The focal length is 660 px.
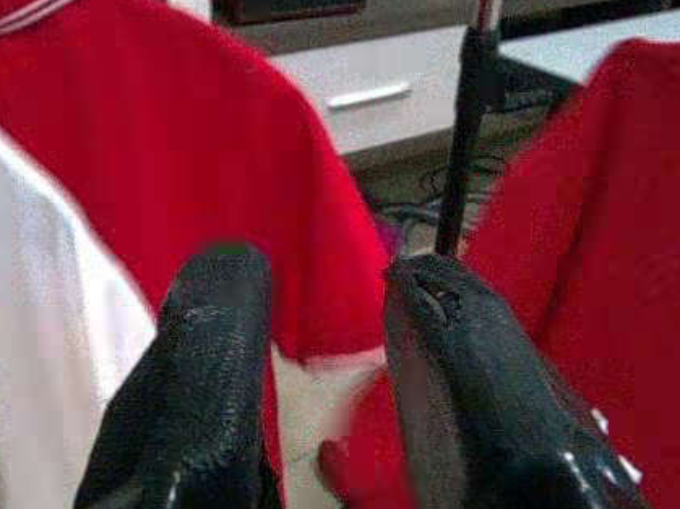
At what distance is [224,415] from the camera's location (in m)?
0.06

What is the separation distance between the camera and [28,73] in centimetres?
30.9

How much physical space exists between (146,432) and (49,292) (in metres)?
0.26

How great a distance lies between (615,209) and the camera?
0.35 meters

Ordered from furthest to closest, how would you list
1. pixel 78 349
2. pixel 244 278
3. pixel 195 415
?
1. pixel 78 349
2. pixel 244 278
3. pixel 195 415

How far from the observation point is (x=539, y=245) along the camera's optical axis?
37.5 centimetres

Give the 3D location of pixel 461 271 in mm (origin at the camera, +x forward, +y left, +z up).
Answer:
(86, -15, -2)

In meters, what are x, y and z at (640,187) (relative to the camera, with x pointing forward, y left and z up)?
(0.336, -0.146, 0.033)

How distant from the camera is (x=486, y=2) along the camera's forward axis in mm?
555

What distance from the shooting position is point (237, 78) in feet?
1.01

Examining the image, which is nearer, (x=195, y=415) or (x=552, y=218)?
(x=195, y=415)

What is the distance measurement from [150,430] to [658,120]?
0.32 metres

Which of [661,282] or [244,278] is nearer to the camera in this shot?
[244,278]

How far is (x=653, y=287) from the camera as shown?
13.39 inches

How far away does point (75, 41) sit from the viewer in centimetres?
30.5

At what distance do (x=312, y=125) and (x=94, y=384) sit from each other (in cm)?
16.3

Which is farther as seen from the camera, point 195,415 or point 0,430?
point 0,430

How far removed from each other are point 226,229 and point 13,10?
150 millimetres

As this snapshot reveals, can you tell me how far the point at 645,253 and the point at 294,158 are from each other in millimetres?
180

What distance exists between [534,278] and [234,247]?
31.9 centimetres

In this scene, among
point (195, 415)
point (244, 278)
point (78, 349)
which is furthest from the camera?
point (78, 349)

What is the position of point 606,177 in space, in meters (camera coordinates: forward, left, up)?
(0.348, -0.135, 0.040)

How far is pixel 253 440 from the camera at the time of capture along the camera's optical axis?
6.5 centimetres
